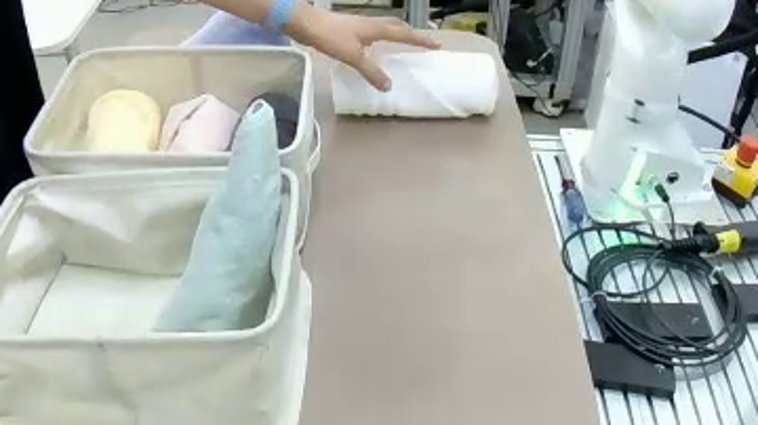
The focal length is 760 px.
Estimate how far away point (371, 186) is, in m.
0.870
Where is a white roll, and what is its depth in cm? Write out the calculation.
Pixel: (434, 83)
Opposite edges: (333, 84), (497, 84)
Size in the image = 497 − 333 = 164 px
Physical size ≈ 21.5 cm
Depth = focal length × physical size ÷ size in the image = 760 × 21.5 ÷ 164 = 99.6 cm
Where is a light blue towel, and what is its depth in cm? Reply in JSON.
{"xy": [224, 287], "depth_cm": 62.4}
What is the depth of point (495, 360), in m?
0.680
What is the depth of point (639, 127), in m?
0.966
